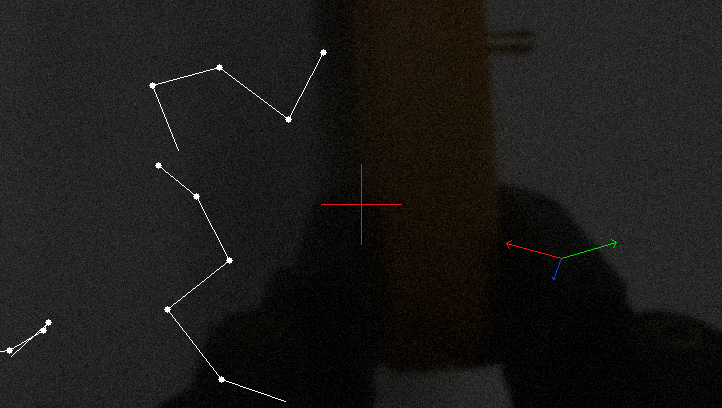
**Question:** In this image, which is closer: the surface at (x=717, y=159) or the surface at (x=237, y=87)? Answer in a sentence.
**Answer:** Between the surface at (x=717, y=159) and the surface at (x=237, y=87), the one more in the foreground is the surface at (x=237, y=87).

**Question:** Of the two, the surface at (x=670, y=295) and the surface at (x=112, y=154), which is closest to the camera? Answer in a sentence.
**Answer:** For the surface at (x=670, y=295) versus the surface at (x=112, y=154), closer to the camera is the surface at (x=112, y=154).

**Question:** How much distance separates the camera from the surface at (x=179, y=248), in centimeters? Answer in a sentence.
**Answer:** Looking through the camera, the surface at (x=179, y=248) is about 18.5cm away.

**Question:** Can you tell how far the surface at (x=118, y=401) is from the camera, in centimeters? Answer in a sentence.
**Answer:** From the lens, the surface at (x=118, y=401) is about 17.3cm away.

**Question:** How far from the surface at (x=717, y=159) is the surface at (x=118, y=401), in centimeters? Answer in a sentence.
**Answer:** Measured point to point, the surface at (x=118, y=401) and the surface at (x=717, y=159) are 30.3cm apart.

